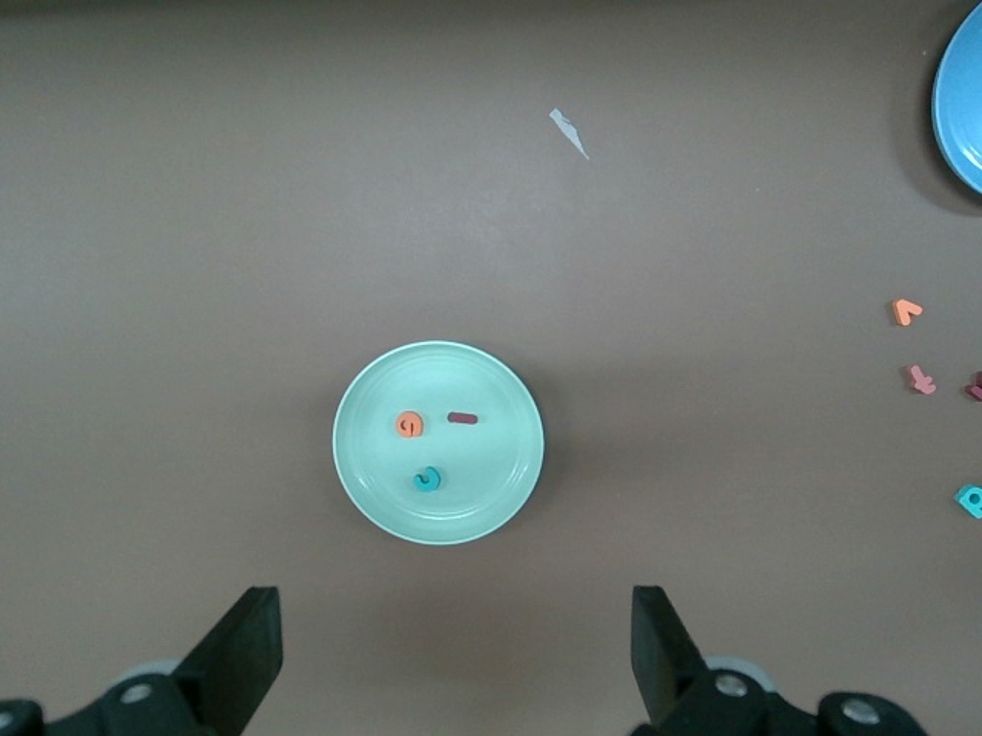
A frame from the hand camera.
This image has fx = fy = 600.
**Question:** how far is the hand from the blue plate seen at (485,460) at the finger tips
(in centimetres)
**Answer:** 41.6

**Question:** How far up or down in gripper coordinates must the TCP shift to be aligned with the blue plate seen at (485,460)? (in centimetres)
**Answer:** down: 5.8

